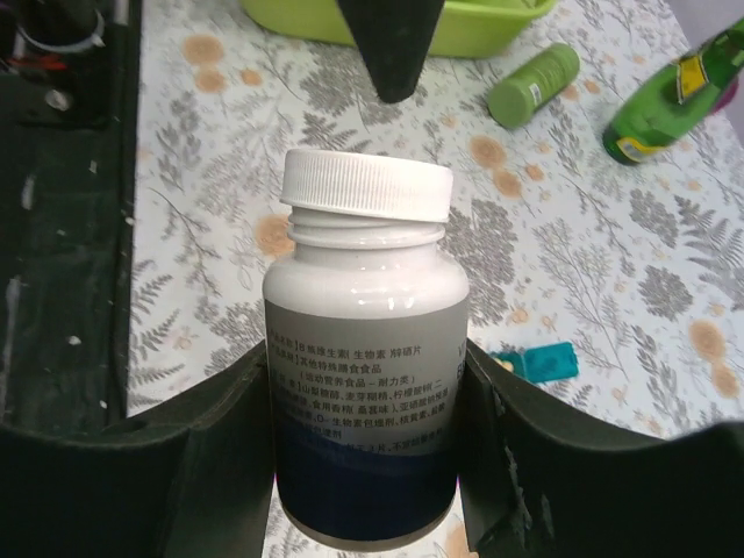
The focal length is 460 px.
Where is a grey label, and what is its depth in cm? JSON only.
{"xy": [370, 384], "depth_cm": 9.4}
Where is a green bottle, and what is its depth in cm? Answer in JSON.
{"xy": [682, 92], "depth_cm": 42.4}
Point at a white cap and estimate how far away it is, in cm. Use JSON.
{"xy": [323, 180], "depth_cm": 9.1}
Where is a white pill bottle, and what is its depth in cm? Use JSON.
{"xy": [367, 301], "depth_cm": 9.1}
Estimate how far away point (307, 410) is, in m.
0.100
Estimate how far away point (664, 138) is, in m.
0.466
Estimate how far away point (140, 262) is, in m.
0.355
